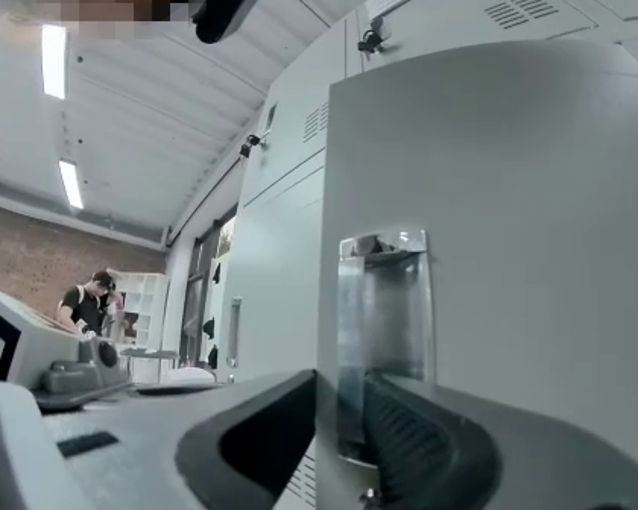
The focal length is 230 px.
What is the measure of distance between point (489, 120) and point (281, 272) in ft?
0.81

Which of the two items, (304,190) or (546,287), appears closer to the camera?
(546,287)

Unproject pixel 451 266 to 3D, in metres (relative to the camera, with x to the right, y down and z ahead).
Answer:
(0.064, 0.005, 0.100)

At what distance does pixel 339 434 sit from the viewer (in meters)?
0.10

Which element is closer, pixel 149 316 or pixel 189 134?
pixel 189 134

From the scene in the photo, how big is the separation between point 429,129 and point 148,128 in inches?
107.49

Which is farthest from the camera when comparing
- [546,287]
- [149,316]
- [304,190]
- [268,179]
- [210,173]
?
[149,316]

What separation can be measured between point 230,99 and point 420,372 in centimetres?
220.4

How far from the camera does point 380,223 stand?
0.12m

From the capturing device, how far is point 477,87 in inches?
4.38

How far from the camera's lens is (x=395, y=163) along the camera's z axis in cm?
12.3

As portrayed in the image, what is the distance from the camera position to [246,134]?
1.84 meters

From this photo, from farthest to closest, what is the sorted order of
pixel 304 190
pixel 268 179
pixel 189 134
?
pixel 189 134 > pixel 268 179 > pixel 304 190

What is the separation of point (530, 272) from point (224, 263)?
2791mm

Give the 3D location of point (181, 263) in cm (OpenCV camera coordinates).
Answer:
(-222.3, 12.4, 347.7)

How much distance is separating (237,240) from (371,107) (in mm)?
340

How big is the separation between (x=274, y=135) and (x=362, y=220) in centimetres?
39.2

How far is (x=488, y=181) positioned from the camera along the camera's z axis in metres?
0.10

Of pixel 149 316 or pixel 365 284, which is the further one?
pixel 149 316

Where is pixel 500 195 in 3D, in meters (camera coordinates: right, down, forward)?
(0.093, -0.032, 0.096)

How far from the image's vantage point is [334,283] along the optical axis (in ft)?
0.39

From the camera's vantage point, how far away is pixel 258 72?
1436 mm

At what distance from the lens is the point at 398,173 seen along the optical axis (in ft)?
0.40
